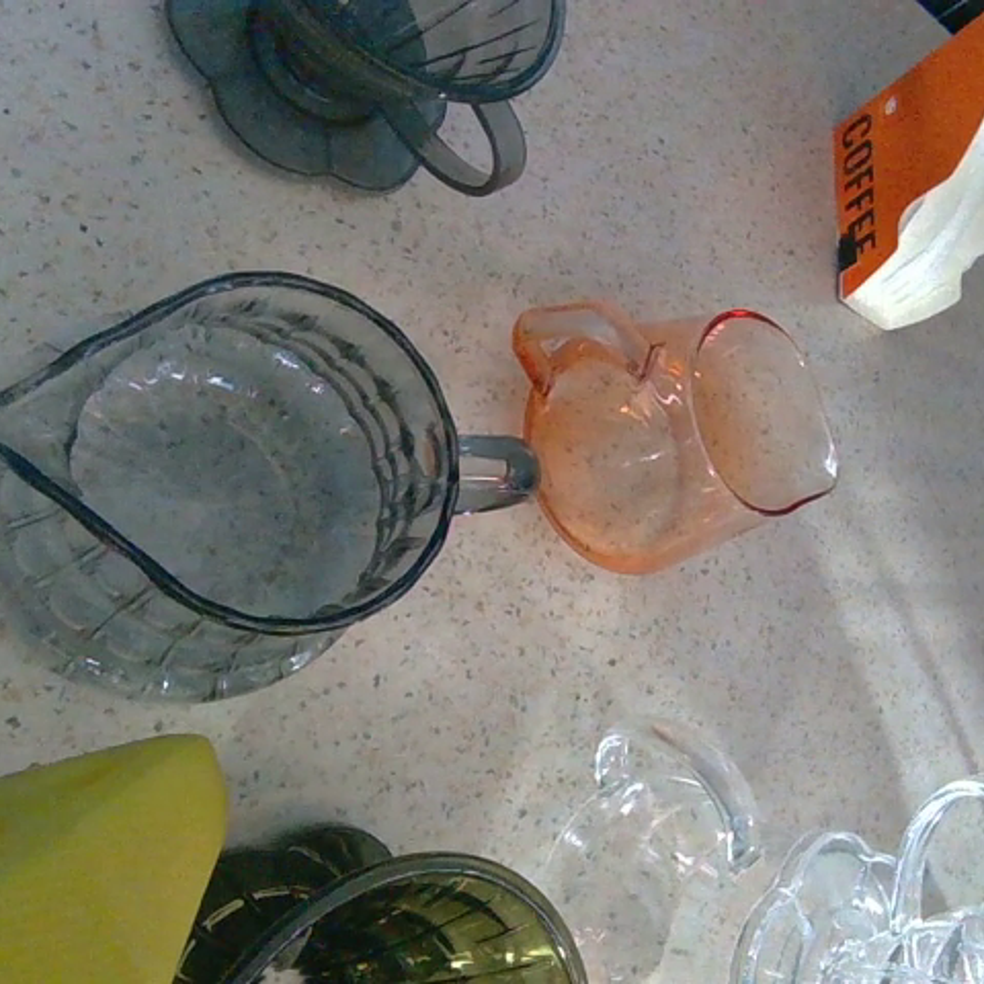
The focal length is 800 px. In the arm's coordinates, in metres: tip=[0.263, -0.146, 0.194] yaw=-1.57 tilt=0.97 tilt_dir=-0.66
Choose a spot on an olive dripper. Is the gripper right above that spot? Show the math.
Olive dripper: at (388, 933)
Going straight down, the gripper lands at: (186, 721)
Gap right in the picture ≈ 0.047 m
Gap up in the picture ≈ -0.055 m
Picture right, in the arm's axes = (cos(yaw), sin(yaw)) = (cos(-1.57), sin(-1.57)) = (0.001, -1.000)
Picture up, in the arm's axes = (-sin(yaw), cos(yaw)) = (1.000, 0.001)
Move = gap right · picture right + gap up · picture up = 0.047 · (0.001, -1.000) + (-0.055) · (1.000, 0.001) = (-0.055, -0.047) m
Goal = tip + move = (0.263, -0.146) + (-0.055, -0.047) = (0.208, -0.193) m
Length of the move = √((-0.055)² + (-0.047)²) = 0.072 m
Lined up (within 0.02 m)? 0.072 ≥ 0.02, so no
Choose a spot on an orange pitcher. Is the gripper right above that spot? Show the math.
Orange pitcher: at (663, 441)
Going straight down, the gripper lands at: (186, 721)
Gap right in the picture ≈ 0.122 m
Gap up in the picture ≈ 0.093 m
Picture right, in the arm's axes = (cos(yaw), sin(yaw)) = (cos(-1.57), sin(-1.57)) = (0.001, -1.000)
Picture up, in the arm's axes = (-sin(yaw), cos(yaw)) = (1.000, 0.001)
Move = gap right · picture right + gap up · picture up = 0.122 · (0.001, -1.000) + 0.093 · (1.000, 0.001) = (0.093, -0.122) m
Goal = tip + move = (0.263, -0.146) + (0.093, -0.122) = (0.356, -0.268) m
Length of the move = √(0.093² + (-0.122)²) = 0.153 m
Lined up (within 0.02 m)? 0.153 ≥ 0.02, so no
